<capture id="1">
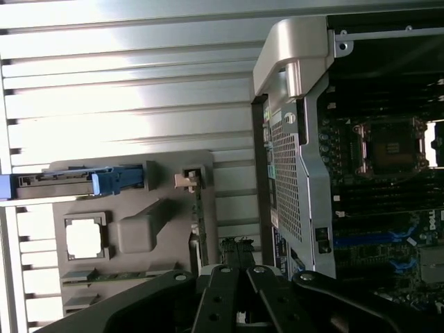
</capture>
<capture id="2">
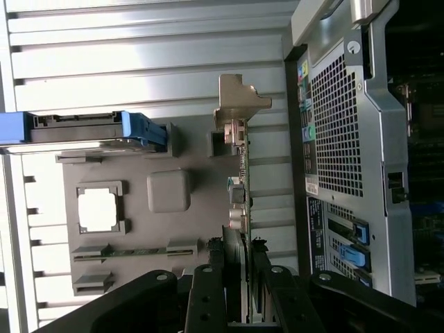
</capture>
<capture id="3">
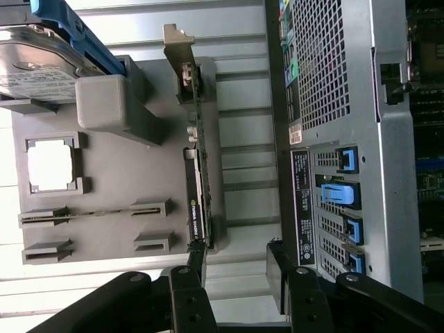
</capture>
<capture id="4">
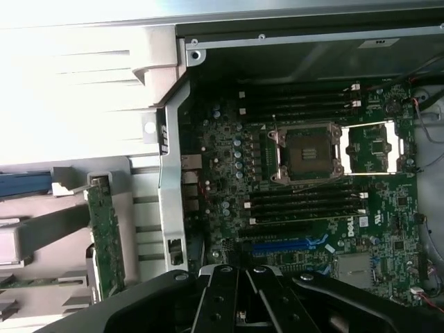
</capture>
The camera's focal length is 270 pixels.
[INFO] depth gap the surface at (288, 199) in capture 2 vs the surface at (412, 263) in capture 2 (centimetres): 17
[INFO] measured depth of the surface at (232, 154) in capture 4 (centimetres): 35
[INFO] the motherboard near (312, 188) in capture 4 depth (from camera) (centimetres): 35
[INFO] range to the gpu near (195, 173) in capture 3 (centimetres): 22
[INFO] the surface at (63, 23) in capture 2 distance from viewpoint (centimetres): 33
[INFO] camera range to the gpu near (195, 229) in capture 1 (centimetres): 29
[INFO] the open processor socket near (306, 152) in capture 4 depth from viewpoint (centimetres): 35
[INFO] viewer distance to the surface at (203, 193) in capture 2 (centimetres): 33
